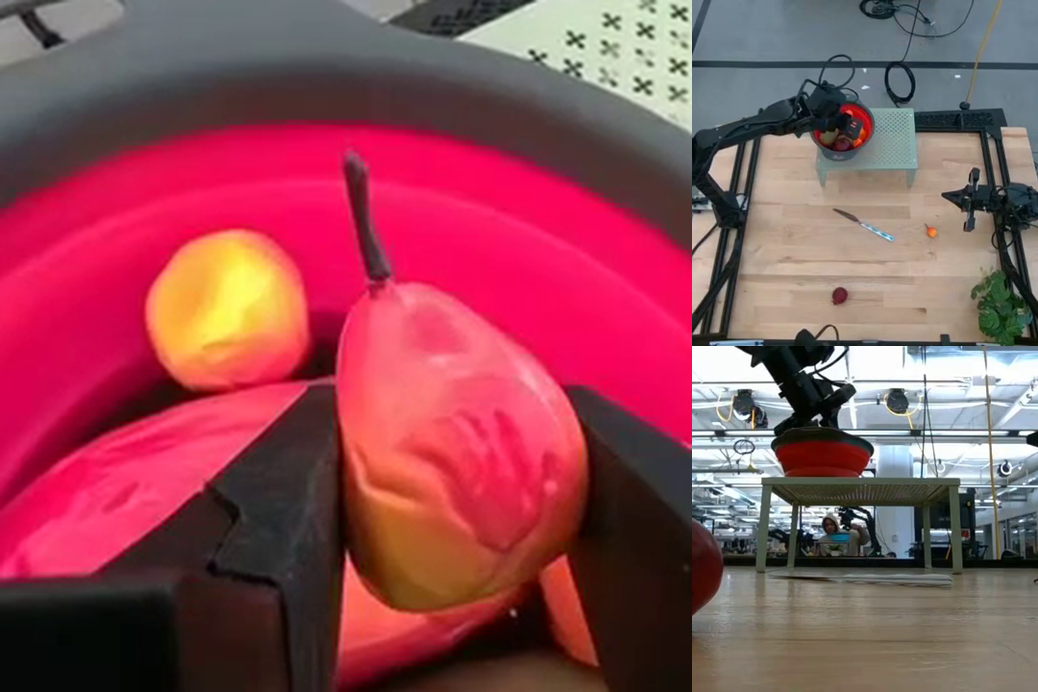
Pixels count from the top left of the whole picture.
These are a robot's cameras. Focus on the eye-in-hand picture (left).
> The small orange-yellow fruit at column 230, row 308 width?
2.8 cm
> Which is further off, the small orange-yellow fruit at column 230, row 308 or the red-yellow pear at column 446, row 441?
The small orange-yellow fruit
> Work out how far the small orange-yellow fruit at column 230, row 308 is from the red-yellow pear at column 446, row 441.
6.8 cm
